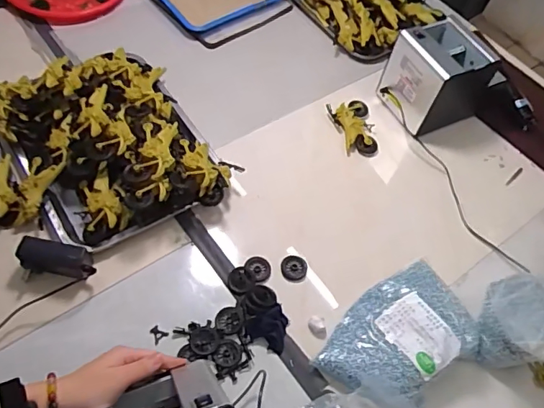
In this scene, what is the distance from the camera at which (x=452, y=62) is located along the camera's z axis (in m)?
0.777

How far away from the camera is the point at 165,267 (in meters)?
0.664

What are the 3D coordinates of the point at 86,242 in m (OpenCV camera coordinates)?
(-0.250, 0.051, 0.648)

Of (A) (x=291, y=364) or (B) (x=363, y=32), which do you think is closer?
(A) (x=291, y=364)

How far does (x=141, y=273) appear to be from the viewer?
25.89 inches

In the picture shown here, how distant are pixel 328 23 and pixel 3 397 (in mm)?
831

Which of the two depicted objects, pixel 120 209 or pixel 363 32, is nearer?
pixel 120 209

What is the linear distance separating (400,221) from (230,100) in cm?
38.8

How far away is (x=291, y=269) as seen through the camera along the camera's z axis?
0.688 metres

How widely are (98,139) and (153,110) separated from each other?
3.89 inches

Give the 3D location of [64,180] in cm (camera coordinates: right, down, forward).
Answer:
(-30.4, -3.5, 70.5)

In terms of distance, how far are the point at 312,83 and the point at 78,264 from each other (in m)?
0.545

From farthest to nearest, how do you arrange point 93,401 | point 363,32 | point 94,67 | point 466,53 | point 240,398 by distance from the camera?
point 363,32, point 466,53, point 94,67, point 240,398, point 93,401

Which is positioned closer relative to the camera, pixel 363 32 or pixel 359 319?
pixel 359 319

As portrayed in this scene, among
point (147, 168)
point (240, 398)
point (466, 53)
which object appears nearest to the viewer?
point (240, 398)

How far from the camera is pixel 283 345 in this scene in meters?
0.630

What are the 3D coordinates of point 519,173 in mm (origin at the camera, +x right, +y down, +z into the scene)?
(431, -52, 846)

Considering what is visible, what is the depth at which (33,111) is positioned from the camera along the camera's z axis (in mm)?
714

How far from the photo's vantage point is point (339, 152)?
0.827m

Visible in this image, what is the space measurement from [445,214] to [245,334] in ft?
1.277

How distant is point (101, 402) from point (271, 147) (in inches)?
19.01

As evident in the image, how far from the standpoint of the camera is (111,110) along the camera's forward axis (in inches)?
27.49

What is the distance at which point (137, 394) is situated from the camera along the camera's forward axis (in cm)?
50.2
